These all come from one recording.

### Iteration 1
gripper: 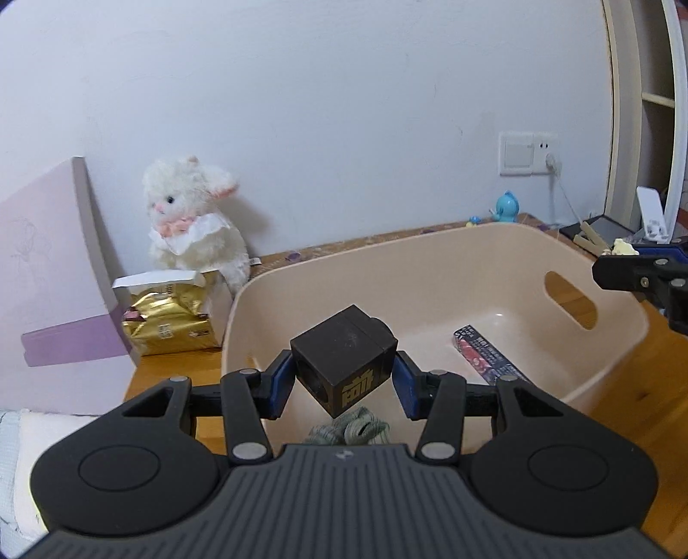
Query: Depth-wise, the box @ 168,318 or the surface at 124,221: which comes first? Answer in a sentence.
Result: The box @ 168,318 sits closer.
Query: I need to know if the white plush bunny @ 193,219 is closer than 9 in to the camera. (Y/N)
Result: N

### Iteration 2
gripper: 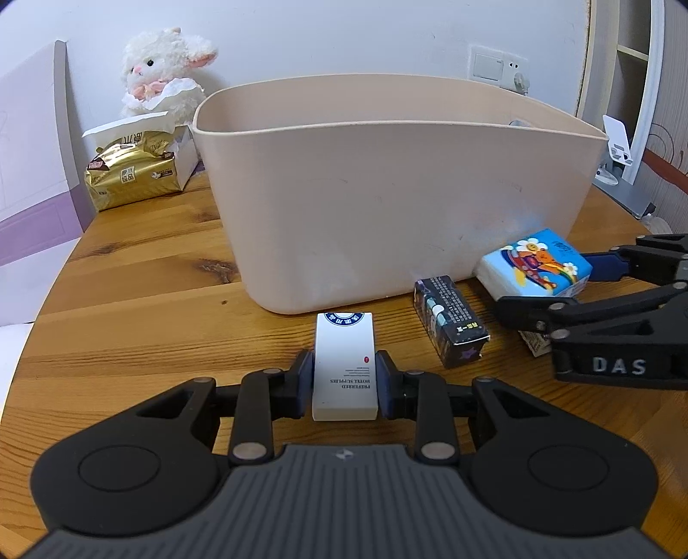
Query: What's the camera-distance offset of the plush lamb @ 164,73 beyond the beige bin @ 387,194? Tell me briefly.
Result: 7.8 in more distance.

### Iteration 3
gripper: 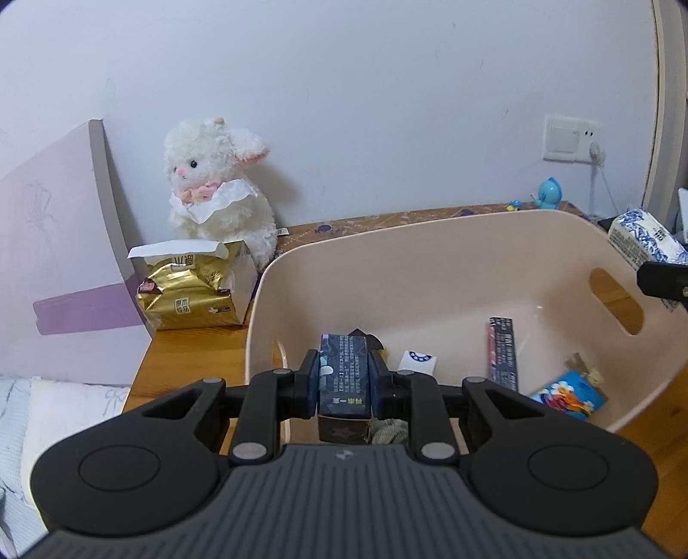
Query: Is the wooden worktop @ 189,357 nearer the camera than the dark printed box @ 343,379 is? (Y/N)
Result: N
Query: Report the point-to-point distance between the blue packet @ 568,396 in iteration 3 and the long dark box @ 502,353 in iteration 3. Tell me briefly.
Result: About 2.9 in, straight-line.
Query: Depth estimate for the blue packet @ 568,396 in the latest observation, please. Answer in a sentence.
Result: The depth is 8.0 in.
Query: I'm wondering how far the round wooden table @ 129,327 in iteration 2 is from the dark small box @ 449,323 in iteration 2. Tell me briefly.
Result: Straight line: 8.4 in.
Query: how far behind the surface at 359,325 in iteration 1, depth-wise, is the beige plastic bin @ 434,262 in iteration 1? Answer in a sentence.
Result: It's 6.9 in deeper.
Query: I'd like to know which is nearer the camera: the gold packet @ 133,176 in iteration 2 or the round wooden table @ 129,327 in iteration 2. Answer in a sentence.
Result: The round wooden table is nearer.
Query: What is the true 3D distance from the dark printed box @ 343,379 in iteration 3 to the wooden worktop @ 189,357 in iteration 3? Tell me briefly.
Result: Straight line: 11.0 in.
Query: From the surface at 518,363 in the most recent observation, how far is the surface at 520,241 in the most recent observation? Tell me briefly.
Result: 4.6 in or so.
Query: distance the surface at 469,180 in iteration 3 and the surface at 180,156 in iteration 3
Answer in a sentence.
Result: I get 18.6 in.
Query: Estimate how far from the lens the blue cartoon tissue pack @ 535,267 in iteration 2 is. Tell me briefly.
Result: 6.7 in, roughly.
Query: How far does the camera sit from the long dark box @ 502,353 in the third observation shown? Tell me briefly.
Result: 10.0 in or so.
